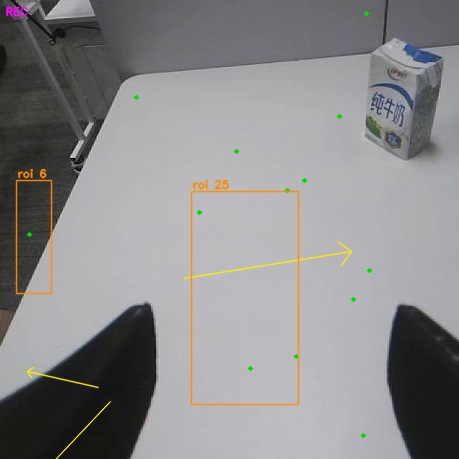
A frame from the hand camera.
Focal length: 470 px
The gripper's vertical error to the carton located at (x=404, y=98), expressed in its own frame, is 1.4 centimeters up.
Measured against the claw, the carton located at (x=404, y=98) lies right.
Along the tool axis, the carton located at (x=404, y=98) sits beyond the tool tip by 35.3 centimeters.
